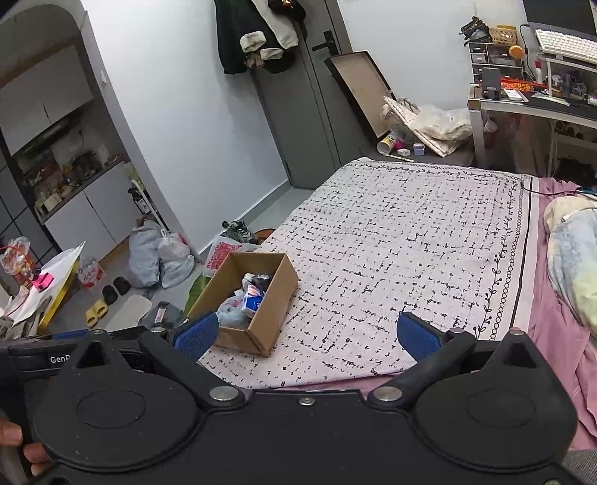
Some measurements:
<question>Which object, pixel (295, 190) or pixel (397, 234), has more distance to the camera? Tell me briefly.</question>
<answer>The farther one is pixel (295, 190).</answer>
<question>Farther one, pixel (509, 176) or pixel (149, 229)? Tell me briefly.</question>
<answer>Pixel (149, 229) lies farther out.</answer>
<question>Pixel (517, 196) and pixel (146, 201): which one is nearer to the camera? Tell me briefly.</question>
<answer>The closer one is pixel (517, 196).</answer>
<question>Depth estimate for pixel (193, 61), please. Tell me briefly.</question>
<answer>I'd estimate 1.25m.</answer>
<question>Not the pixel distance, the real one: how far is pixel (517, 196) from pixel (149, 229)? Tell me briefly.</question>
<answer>My estimate is 1.82m.</answer>
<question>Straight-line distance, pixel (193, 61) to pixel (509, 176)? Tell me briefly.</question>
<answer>roughly 1.64m</answer>
